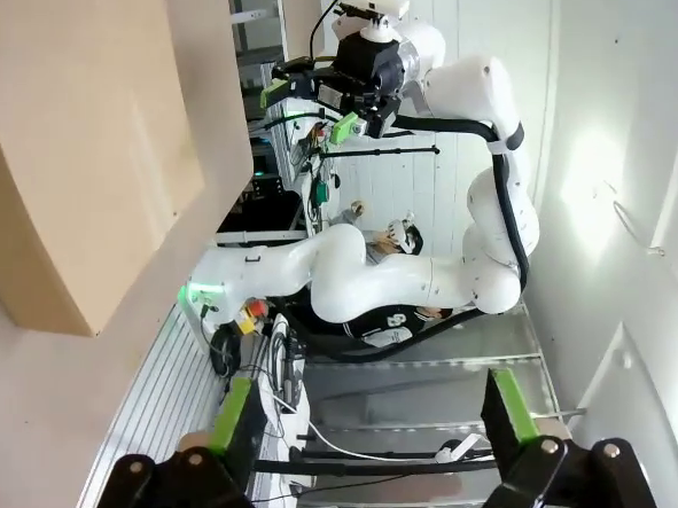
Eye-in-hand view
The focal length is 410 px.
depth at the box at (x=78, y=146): 0.25 meters
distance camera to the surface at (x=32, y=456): 0.27 meters
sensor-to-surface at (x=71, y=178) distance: 0.25 meters
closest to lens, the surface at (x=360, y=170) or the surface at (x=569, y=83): The surface at (x=569, y=83)
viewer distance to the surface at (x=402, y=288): 0.86 meters
